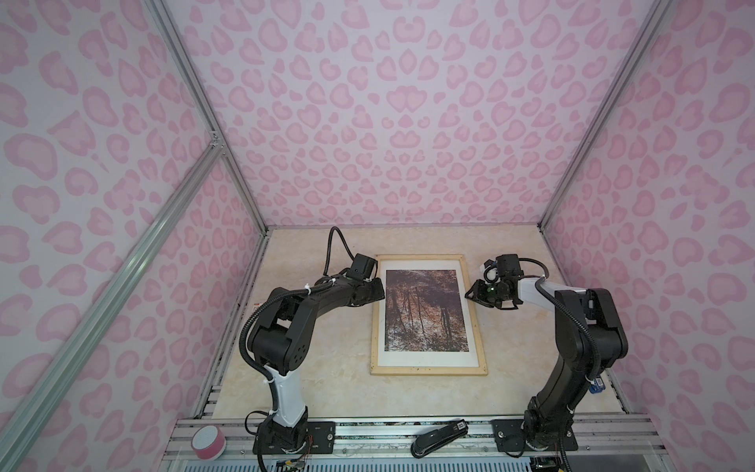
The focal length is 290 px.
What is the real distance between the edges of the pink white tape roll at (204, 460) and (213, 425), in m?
0.073
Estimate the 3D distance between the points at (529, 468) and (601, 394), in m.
0.299
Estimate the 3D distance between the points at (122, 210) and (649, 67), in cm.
131.2
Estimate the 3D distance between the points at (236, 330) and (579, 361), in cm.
94.8
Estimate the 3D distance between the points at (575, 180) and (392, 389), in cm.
95.4
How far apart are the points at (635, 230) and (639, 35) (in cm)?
50.2
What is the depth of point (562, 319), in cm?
53.5
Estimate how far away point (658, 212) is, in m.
0.758
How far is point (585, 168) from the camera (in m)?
1.012
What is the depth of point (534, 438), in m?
0.681
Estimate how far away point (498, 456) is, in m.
0.722
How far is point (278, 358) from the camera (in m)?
0.501
